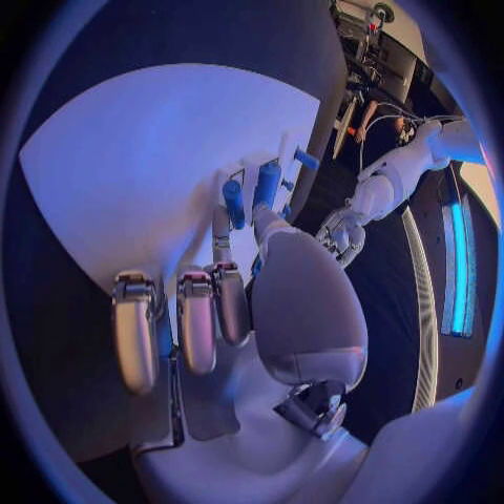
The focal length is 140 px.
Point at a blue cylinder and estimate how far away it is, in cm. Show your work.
Position in the image: (268, 179)
Edge pixels: (257, 182), (277, 187)
Apparent size = √((277 − 257)² + (187 − 182)²) = 21 px
True size ≈ 2.1 cm
Distance = focal length × true size / apparent size = 140 × 2.1 / 21 = 14.0 cm
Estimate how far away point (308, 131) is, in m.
0.230
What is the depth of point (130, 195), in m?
0.062
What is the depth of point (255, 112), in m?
0.108
